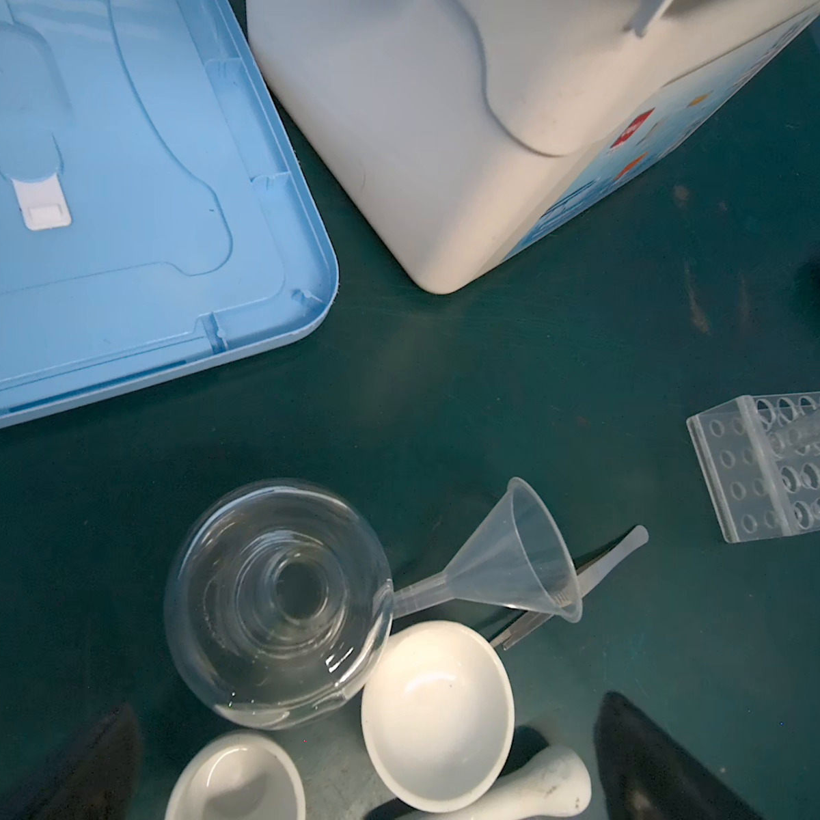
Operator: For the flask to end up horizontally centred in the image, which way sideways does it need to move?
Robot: right
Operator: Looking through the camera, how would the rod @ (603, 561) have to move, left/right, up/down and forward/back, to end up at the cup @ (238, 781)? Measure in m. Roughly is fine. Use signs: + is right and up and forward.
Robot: [-0.17, -0.06, -0.07]
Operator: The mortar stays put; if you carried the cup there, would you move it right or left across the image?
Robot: right
